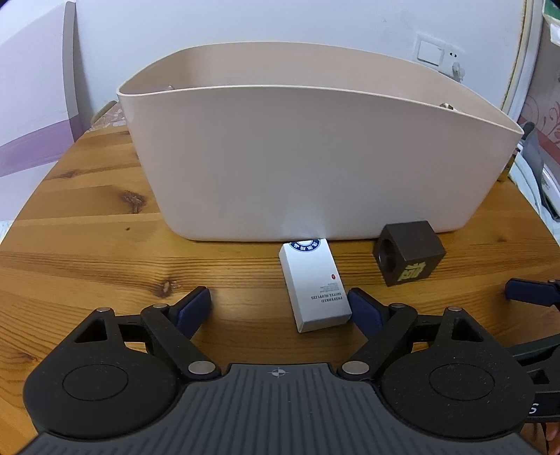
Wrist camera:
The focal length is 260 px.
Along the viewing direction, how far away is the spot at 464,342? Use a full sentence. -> The spot at 464,342 sits 6.0 cm from the camera.
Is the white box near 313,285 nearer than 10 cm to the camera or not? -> no
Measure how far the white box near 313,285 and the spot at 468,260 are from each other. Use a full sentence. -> The segment joining the white box near 313,285 and the spot at 468,260 has a length of 15.7 cm.
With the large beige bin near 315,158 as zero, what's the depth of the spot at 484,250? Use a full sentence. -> The camera's distance to the spot at 484,250 is greater than its distance to the large beige bin near 315,158 by 7.0 cm.
